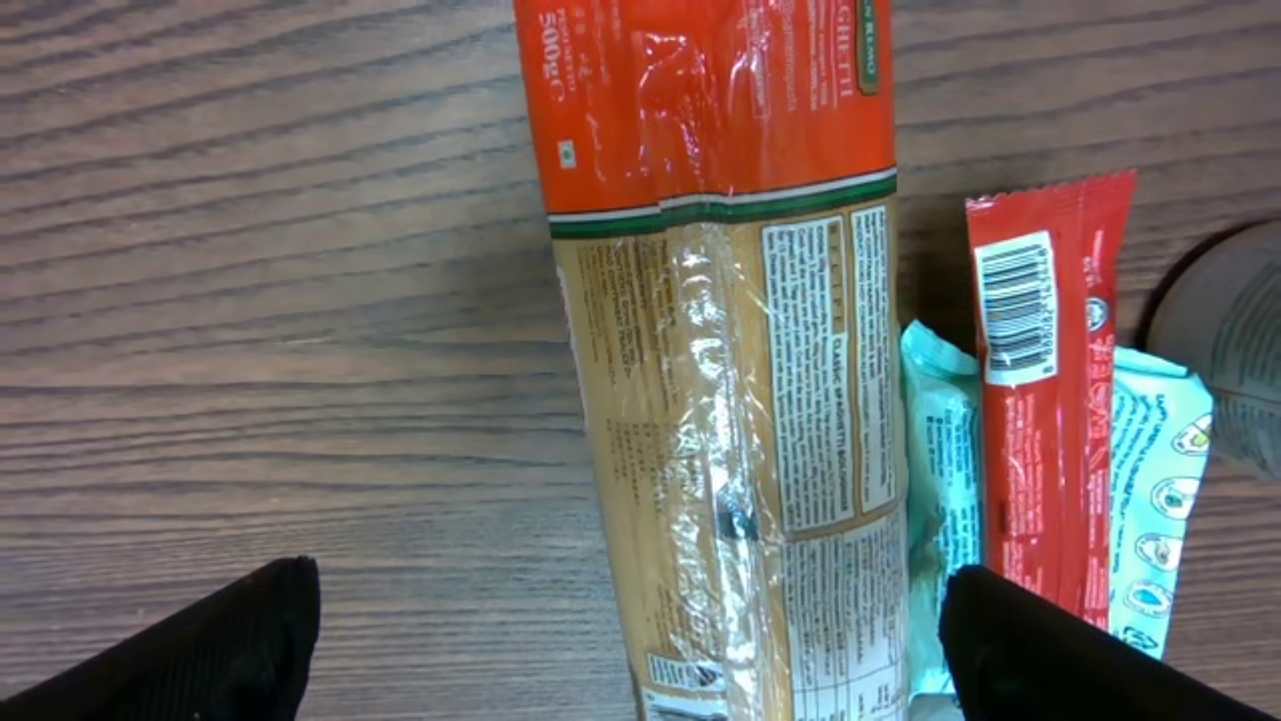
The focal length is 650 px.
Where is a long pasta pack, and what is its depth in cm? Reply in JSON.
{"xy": [723, 301], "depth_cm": 13.9}
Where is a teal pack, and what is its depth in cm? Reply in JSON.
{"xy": [1149, 499], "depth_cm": 16.7}
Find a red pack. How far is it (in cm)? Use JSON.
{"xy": [1041, 419], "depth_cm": 14.6}
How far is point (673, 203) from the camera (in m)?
0.134
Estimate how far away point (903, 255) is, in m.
0.175
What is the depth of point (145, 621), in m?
0.204
